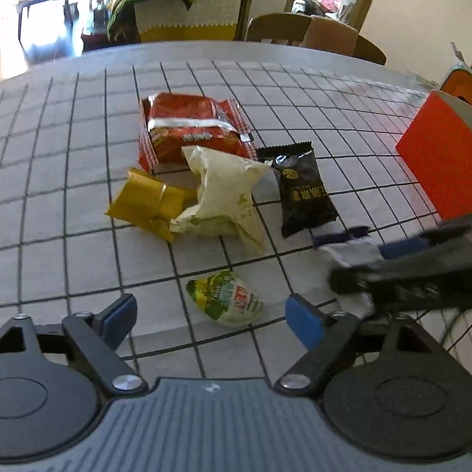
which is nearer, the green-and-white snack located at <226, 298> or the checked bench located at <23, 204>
the green-and-white snack
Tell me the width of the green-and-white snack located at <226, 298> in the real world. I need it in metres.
approx. 0.043 metres
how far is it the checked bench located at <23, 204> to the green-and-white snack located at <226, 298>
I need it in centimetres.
approx. 18.5 centimetres
